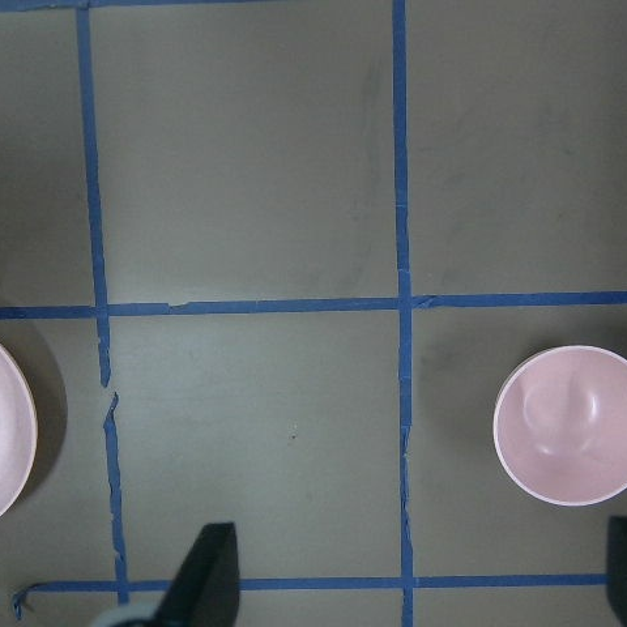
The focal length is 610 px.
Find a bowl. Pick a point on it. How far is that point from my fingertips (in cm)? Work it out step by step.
Where the fingertips would meet: pixel (418, 534), depth ~ 16.0 cm
Bowl: pixel (575, 418), depth ~ 48.7 cm
Ahead = object depth - fingertip depth = 48.7 - 16.0 = 32.7 cm
Right of the fingertips ~ 15.1 cm
Down from the fingertips ~ 2.5 cm
Total distance = sqrt(ahead**2 + right**2 + down**2) = sqrt(32.7**2 + 15.1**2 + 2.5**2) = 36.1 cm
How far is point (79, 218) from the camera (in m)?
0.476
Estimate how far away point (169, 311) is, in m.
0.484
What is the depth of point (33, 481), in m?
0.504
